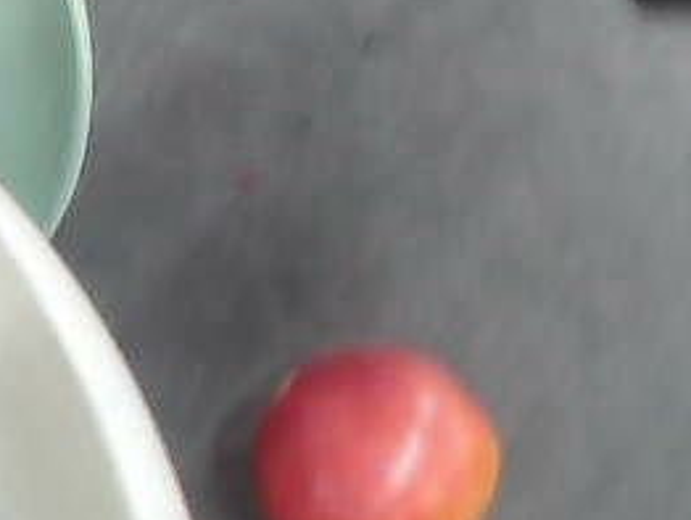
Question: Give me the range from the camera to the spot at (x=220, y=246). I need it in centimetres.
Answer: 48.3 centimetres

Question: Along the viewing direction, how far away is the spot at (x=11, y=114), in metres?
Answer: 0.394 metres

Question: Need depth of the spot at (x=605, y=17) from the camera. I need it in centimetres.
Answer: 56.9 centimetres

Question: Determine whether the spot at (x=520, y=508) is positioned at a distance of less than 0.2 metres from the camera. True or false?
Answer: False

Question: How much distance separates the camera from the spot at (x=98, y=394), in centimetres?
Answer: 10.8 centimetres

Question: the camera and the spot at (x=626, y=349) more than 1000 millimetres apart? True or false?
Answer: False

